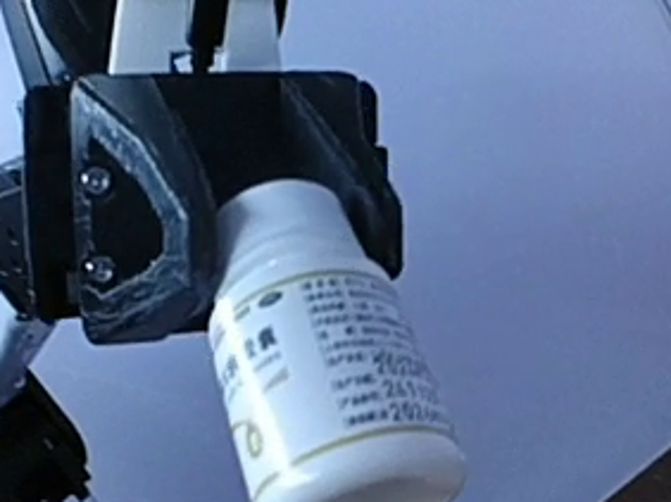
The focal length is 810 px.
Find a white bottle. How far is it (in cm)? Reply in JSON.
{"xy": [350, 455], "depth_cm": 10.6}
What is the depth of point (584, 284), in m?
0.839
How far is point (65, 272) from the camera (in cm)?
20.3
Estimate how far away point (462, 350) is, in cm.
80.0
